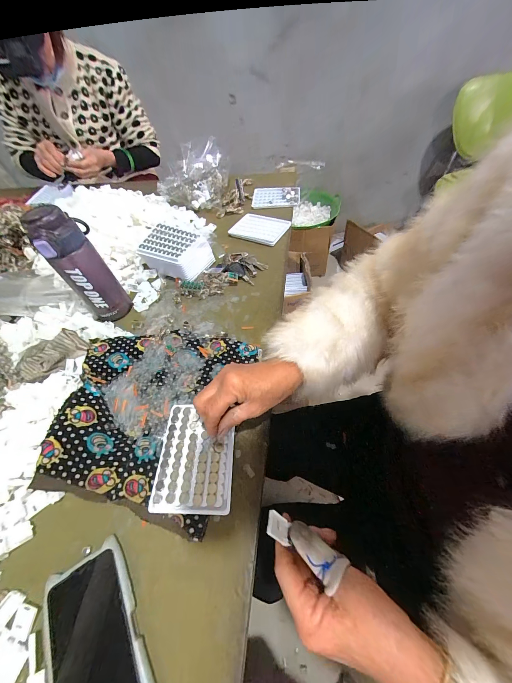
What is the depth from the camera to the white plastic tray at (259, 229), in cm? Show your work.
Opposite edges: (228, 234), (291, 222)
Real span across the view ≈ 15.7 cm
Span in pixels = √((291 - 228)² + (234 - 222)²) = 64 px
Focal length ≈ 260 px
Distance = focal length × real span / span in pixels = 260 × 15.7 / 64 = 63.8 cm
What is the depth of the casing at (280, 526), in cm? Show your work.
Opposite edges: (270, 509), (290, 546)
Real span across the view ≈ 3.9 cm
Span in pixels = √((290 - 270)² + (546 - 509)²) = 42 px
Distance = focal length × real span / span in pixels = 260 × 3.9 / 42 = 24.1 cm
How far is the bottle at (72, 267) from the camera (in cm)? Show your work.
Opposite edges: (33, 207), (129, 313)
Real span across the view ≈ 25.1 cm
Span in pixels = √((129 - 33)² + (313 - 207)²) = 143 px
Distance = focal length × real span / span in pixels = 260 × 25.1 / 143 = 45.6 cm
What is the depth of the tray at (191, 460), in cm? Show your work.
Opposite edges: (191, 404), (191, 515)
Real span across the view ≈ 14.3 cm
Span in pixels = 515 - 404 = 111 px
Distance = focal length × real span / span in pixels = 260 × 14.3 / 111 = 33.5 cm
